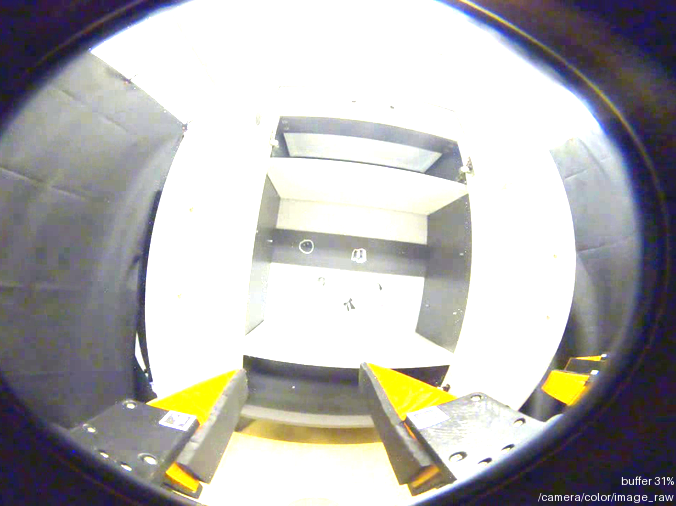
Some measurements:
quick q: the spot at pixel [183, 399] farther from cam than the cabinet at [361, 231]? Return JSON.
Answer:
{"answer": false}
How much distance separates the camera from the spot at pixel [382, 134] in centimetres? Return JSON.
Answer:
{"answer_cm": 49.9}
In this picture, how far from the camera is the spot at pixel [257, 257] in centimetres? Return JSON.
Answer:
{"answer_cm": 48.9}
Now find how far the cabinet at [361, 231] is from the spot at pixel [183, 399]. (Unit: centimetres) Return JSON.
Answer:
{"answer_cm": 64.8}
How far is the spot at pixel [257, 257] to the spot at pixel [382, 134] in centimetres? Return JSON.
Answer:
{"answer_cm": 47.0}
